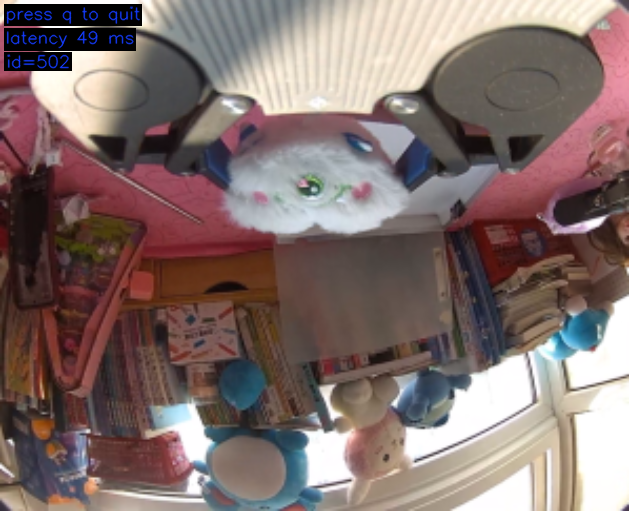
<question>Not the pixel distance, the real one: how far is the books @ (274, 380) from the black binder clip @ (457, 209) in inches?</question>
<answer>16.9</answer>
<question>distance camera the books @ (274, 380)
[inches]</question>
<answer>19.0</answer>
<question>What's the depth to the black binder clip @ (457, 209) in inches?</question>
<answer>17.5</answer>
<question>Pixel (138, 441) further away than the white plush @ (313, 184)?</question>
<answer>Yes.</answer>
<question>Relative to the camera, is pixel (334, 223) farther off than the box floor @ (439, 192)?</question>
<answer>No.</answer>
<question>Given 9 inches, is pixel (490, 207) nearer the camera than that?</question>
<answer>No.</answer>
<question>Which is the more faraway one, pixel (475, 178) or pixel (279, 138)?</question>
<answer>pixel (475, 178)</answer>
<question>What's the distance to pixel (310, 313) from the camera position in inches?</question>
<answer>17.9</answer>
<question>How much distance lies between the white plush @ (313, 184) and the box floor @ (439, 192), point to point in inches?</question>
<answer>15.2</answer>
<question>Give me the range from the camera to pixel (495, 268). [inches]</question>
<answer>20.3</answer>
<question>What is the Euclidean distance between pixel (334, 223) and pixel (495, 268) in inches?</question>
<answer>20.8</answer>
